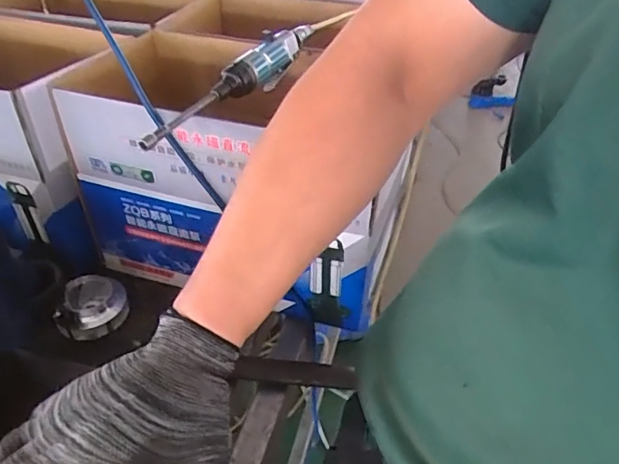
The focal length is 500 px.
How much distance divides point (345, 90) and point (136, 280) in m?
0.530

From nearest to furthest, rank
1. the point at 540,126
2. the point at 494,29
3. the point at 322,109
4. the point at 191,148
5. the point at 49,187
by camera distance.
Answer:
the point at 540,126 → the point at 494,29 → the point at 322,109 → the point at 191,148 → the point at 49,187

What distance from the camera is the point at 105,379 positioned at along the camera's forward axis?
338 mm

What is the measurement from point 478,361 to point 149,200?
1.685 feet

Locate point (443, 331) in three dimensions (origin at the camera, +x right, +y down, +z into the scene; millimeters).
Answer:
(77, 57, 291)

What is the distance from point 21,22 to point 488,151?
178.3 centimetres

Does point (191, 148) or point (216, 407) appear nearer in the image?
point (216, 407)

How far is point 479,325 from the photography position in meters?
0.264

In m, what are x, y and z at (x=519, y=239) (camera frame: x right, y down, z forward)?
(0.104, 0.004, 0.250)

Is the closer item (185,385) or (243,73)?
(185,385)

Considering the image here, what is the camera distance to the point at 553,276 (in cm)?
23.1

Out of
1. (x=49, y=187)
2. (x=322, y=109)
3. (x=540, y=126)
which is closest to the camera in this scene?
(x=540, y=126)

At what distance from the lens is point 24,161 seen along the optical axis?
25.09 inches

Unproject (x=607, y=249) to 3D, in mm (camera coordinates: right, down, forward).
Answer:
(122, 7, 207)

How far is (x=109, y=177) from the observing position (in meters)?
0.664

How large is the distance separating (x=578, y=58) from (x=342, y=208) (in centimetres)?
18.5

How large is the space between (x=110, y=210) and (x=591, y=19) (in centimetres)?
63.7

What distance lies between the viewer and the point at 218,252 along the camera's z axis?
14.44 inches

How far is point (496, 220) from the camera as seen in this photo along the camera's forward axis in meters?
0.269

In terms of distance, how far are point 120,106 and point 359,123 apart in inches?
13.85

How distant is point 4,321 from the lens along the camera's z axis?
585mm

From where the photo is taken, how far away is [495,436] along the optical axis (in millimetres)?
232

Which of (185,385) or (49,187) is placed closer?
(185,385)
